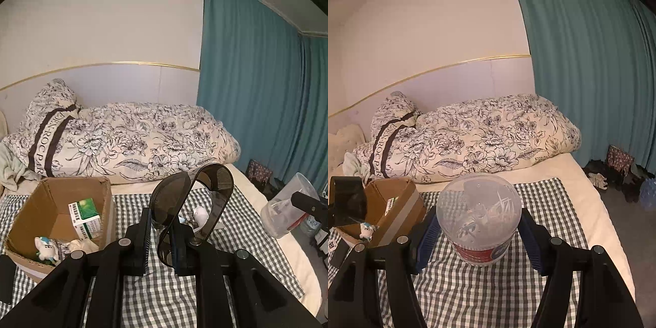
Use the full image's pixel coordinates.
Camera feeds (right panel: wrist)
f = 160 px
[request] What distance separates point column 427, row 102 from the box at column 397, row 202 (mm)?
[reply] 1144
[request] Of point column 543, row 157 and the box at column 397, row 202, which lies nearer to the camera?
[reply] box at column 397, row 202
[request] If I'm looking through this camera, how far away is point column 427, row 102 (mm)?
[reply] 1247
